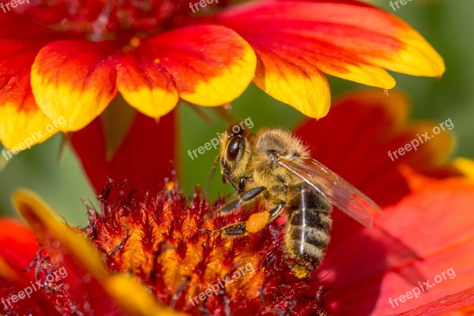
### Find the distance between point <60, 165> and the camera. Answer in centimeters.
9.7 centimeters

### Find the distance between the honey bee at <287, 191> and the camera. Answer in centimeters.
7.4 centimeters

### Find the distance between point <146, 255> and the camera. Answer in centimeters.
7.0 centimeters

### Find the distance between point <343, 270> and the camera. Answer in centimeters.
8.5 centimeters

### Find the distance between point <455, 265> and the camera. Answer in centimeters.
8.2 centimeters

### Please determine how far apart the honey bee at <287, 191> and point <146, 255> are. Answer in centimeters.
1.1 centimeters

